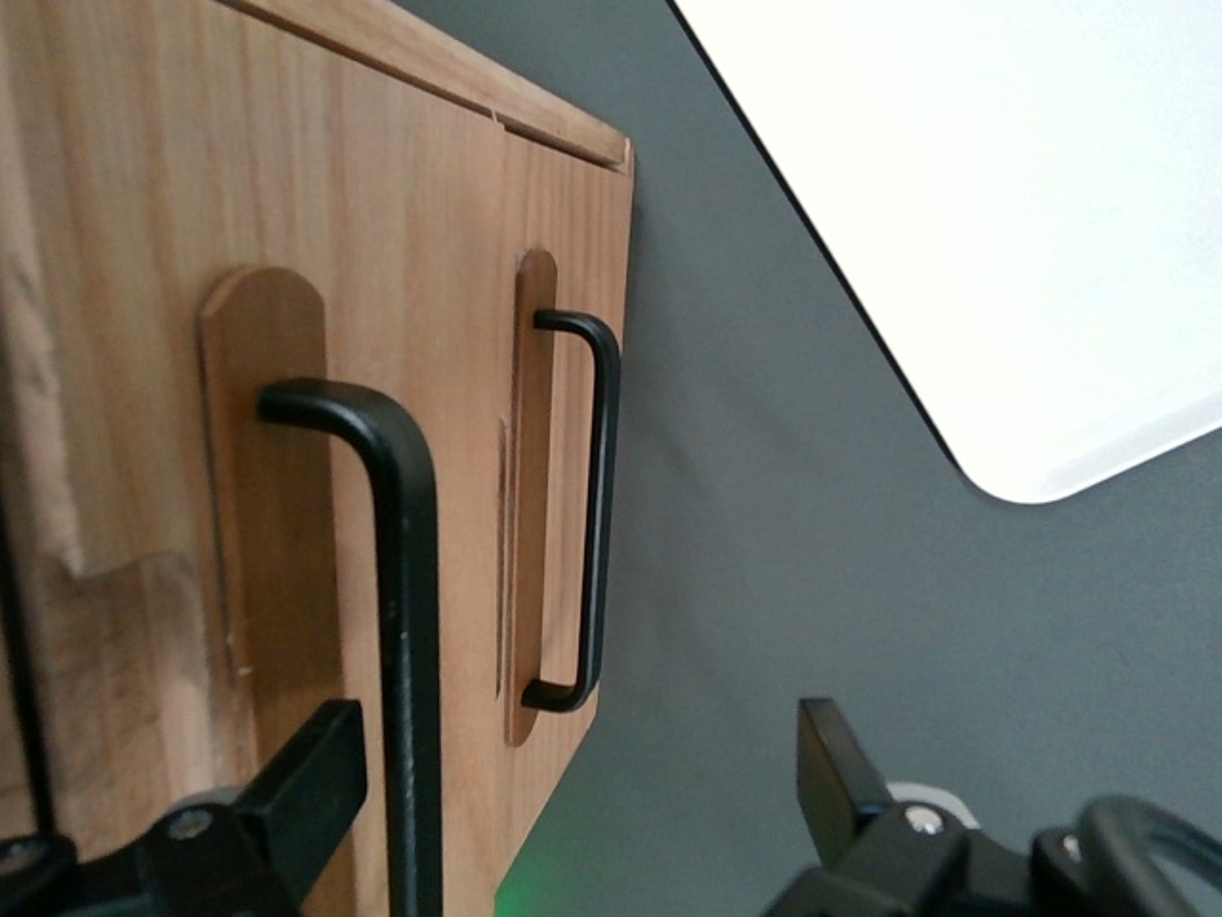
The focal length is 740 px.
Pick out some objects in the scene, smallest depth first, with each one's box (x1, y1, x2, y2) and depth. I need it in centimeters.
- wooden cabinet: [0, 0, 632, 917], 11.7 cm
- white board: [676, 0, 1222, 502], 33.0 cm

